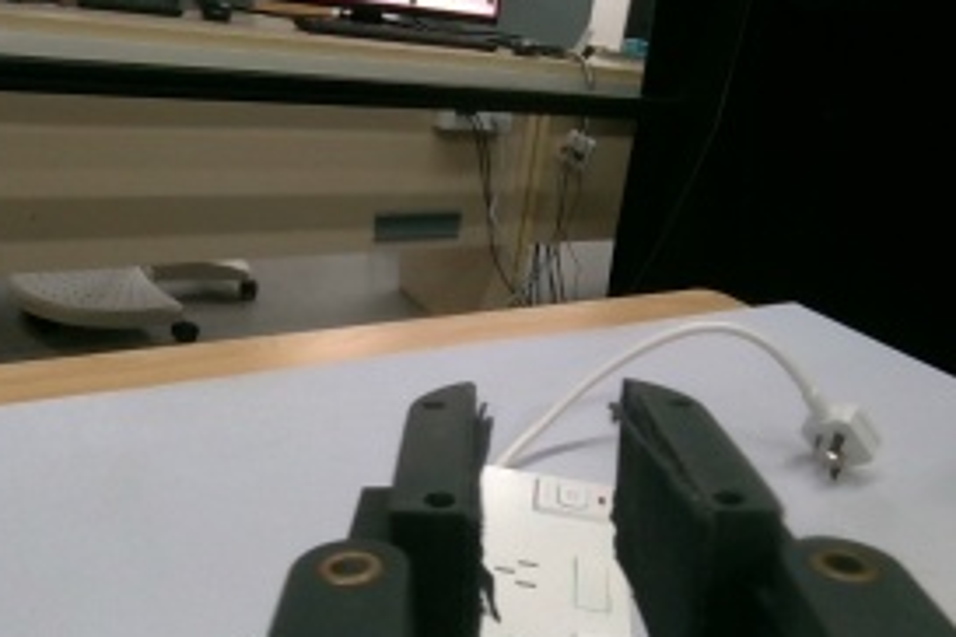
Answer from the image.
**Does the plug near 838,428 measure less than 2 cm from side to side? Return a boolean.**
false

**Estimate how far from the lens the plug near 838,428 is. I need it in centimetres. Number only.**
43.6

